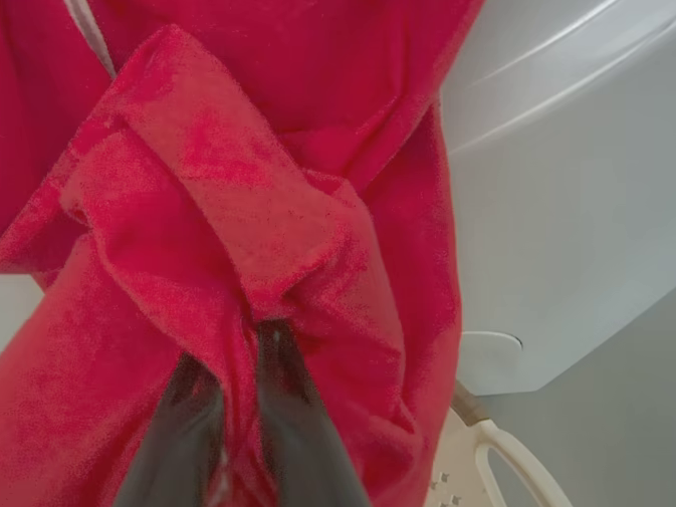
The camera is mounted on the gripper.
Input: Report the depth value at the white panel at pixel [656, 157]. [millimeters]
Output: 179 mm.
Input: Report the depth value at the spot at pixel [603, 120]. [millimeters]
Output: 160 mm.
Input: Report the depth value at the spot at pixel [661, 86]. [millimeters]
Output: 153 mm.
